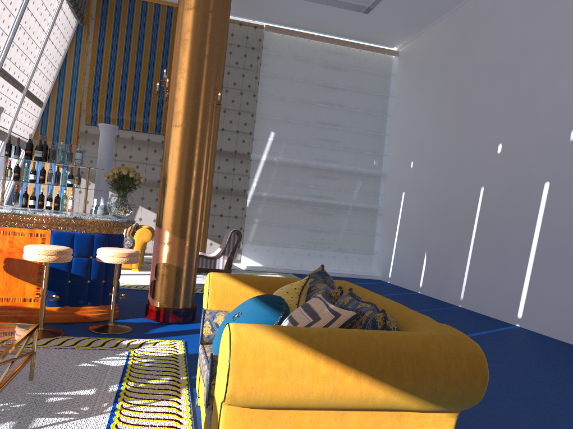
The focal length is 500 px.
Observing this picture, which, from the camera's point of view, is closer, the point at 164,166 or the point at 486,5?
the point at 164,166

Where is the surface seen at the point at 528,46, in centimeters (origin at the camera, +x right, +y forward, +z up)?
(379, 776, 263)

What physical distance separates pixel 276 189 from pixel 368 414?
10.1m

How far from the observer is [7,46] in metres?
7.95

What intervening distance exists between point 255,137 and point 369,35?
370 cm

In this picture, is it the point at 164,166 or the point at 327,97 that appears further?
the point at 327,97

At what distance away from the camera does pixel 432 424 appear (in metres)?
1.93

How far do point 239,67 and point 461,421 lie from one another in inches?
396

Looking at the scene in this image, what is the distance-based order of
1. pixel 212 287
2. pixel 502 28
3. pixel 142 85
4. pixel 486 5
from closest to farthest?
pixel 212 287
pixel 502 28
pixel 486 5
pixel 142 85

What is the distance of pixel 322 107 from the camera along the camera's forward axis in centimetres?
1211

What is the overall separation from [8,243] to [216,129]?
19.0 ft

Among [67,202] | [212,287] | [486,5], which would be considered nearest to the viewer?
[212,287]

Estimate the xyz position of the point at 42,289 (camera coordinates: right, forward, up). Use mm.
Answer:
(-2146, 4428, -663)

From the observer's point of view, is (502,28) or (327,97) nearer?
(502,28)

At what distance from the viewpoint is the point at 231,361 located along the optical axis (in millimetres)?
1647

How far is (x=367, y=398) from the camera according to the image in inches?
68.8

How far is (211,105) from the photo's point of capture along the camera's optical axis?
217 inches

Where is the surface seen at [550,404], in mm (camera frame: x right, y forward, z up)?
(2059, 3820, -1482)

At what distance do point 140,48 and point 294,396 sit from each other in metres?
10.9

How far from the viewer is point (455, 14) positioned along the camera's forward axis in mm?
10025

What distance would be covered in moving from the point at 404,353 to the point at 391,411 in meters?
0.27

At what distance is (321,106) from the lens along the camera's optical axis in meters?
12.1

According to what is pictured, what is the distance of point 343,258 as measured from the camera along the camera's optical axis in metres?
12.3
